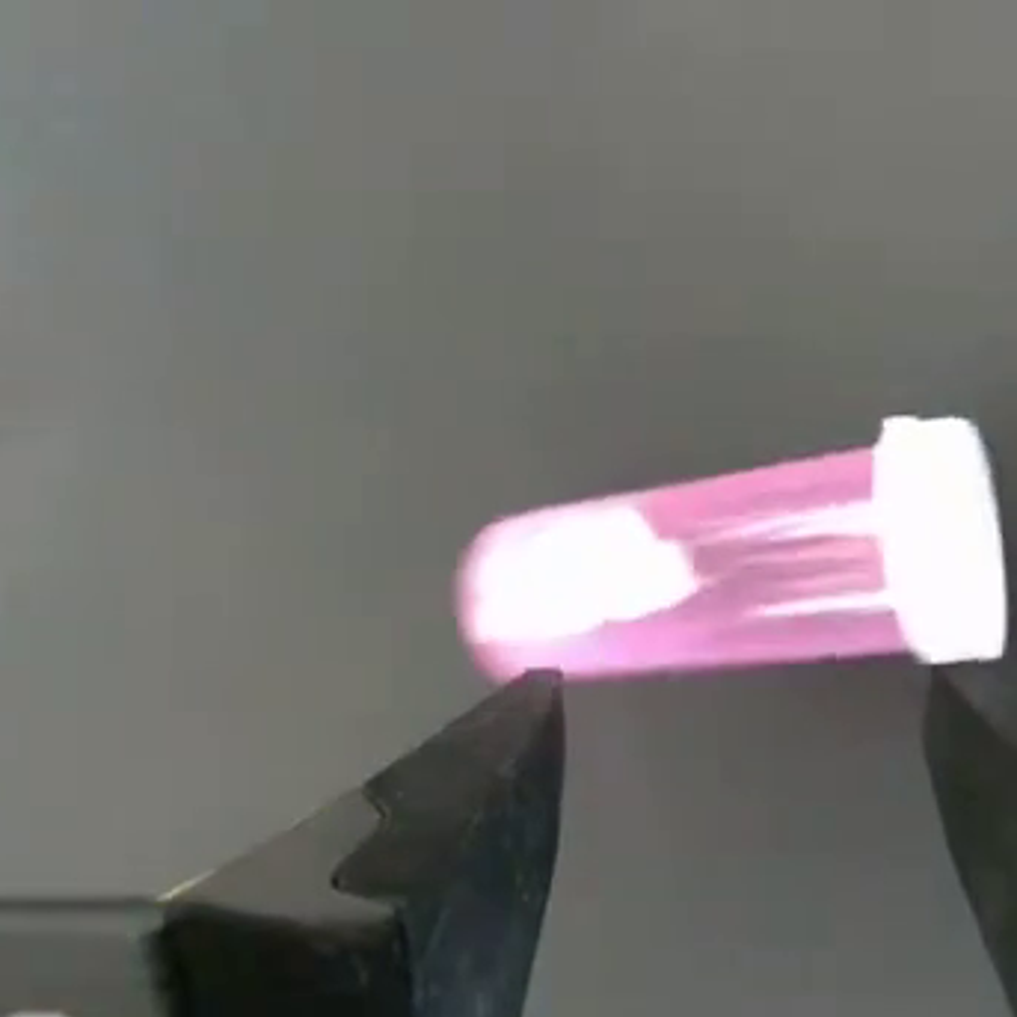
[request] Tell me the width of the white cap in the real world.
[reply] Something like 12 mm.
[request] Say how far the pink bottle at pixel (819, 558) is from the white cap at pixel (932, 487).
[reply] About 14 mm apart.
[request] Length of the white cap (longest side)?
[reply] That's around 26 mm.
